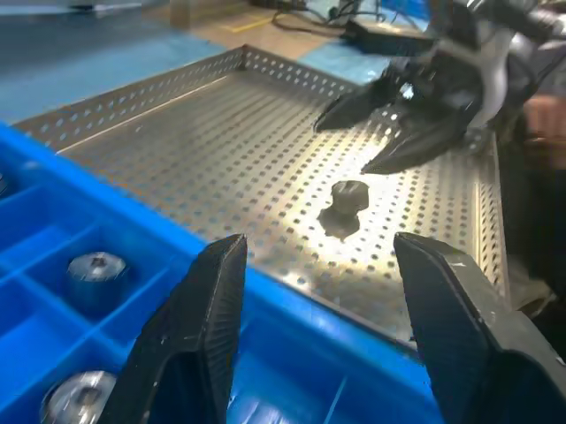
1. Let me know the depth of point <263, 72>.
23.4 inches
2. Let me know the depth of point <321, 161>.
16.4 inches
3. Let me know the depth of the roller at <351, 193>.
13.6 inches
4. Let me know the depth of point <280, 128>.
18.3 inches
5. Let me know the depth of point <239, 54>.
23.1 inches
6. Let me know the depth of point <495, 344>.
2.4 inches
